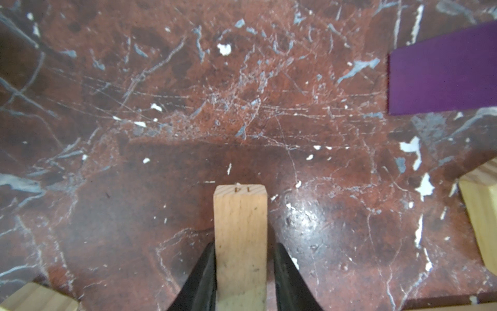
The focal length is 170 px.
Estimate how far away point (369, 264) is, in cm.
10.3
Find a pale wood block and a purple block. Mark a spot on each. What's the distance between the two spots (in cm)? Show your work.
Pale wood block: pixel (240, 201), depth ≈ 7.9 cm
Purple block: pixel (442, 70), depth ≈ 7.4 cm
Gap across the image ≈ 10.1 cm
Depth gap = 7.9 - 7.4 = 0.5 cm
Total distance = √(gap across the image² + depth gap²) = √(10.1² + 0.5²) = 10.1 cm
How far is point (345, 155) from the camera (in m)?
0.09
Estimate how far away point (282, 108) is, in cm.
8.8
